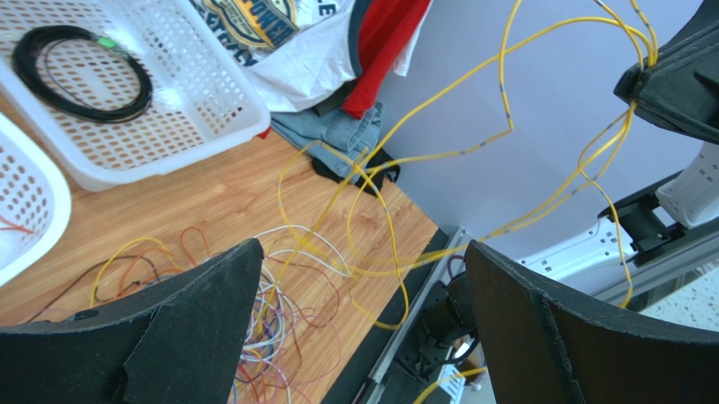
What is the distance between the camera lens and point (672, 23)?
0.531m

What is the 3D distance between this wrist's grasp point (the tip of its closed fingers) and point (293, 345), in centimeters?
33.8

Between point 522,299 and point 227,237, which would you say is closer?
point 522,299

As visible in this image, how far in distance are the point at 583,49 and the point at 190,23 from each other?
0.610m

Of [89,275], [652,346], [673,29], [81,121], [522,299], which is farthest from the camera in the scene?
[673,29]

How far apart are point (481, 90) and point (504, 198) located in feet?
0.768

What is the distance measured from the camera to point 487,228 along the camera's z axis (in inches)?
32.29

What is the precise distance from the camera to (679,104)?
0.189 m

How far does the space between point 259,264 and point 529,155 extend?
0.682m

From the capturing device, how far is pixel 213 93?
0.536 m

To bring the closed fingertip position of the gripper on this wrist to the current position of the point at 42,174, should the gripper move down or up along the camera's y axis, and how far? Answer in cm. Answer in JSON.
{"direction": "up", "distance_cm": 4.5}

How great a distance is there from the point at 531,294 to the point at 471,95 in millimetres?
675

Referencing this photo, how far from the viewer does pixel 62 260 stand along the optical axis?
0.356 m

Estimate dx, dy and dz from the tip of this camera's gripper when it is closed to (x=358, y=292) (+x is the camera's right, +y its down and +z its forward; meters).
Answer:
(-0.008, 0.112, 0.400)

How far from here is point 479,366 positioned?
58.8cm

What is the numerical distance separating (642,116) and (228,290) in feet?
0.821

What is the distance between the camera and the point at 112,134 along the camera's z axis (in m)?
0.453

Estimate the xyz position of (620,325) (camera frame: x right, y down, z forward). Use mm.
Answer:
(47, 22, 67)

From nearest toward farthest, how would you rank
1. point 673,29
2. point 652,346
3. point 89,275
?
1. point 652,346
2. point 89,275
3. point 673,29

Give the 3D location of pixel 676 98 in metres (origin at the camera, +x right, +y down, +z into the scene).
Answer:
(0.161, -0.055, 0.186)

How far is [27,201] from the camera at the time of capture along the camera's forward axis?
1.062ft

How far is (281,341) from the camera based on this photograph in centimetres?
42.7

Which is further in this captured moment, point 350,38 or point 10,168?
point 350,38

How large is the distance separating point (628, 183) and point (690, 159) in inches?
3.58

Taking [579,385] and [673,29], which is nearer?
[579,385]

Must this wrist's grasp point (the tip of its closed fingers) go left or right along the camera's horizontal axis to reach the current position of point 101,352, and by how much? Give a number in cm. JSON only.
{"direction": "left", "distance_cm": 4.2}

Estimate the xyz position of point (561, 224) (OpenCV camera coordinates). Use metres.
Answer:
(0.405, 0.039, 0.743)
